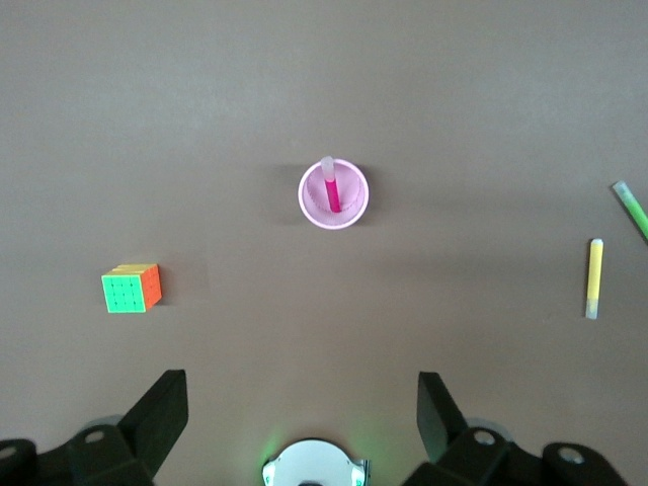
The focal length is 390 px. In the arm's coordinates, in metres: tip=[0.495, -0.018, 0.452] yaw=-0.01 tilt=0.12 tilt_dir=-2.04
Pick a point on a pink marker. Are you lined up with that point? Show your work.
Pink marker: at (327, 162)
Where the gripper would land: (335, 231)
Gap right in the picture: about -0.004 m
Gap up in the picture: about 0.103 m
Picture right, in the arm's axes = (cos(yaw), sin(yaw)) = (cos(-0.01), sin(-0.01)) = (1.000, -0.010)
Picture up, in the arm's axes = (-sin(yaw), cos(yaw)) = (0.010, 1.000)
Move = gap right * picture right + gap up * picture up = -0.004 * (1.000, -0.010) + 0.103 * (0.010, 1.000) = (-0.003, 0.103) m
New position = tip + move = (0.495, -0.018) + (-0.003, 0.103) = (0.492, 0.085) m
Distance to move = sqrt((-0.003)^2 + 0.103^2) = 0.103 m
Lined up (within 0.02 m)? 0.103 >= 0.02, so no
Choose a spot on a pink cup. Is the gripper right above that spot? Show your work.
Pink cup: at (318, 217)
Where the gripper would land: (335, 231)
Gap right in the picture: about -0.020 m
Gap up in the picture: about 0.031 m
Picture right, in the arm's axes = (cos(yaw), sin(yaw)) = (cos(-0.01), sin(-0.01)) = (1.000, -0.010)
Picture up, in the arm's axes = (-sin(yaw), cos(yaw)) = (0.010, 1.000)
Move = gap right * picture right + gap up * picture up = -0.020 * (1.000, -0.010) + 0.031 * (0.010, 1.000) = (-0.020, 0.031) m
New position = tip + move = (0.495, -0.018) + (-0.020, 0.031) = (0.475, 0.013) m
Distance to move = sqrt((-0.020)^2 + 0.031^2) = 0.037 m
Lined up (within 0.02 m)? 0.037 >= 0.02, so no
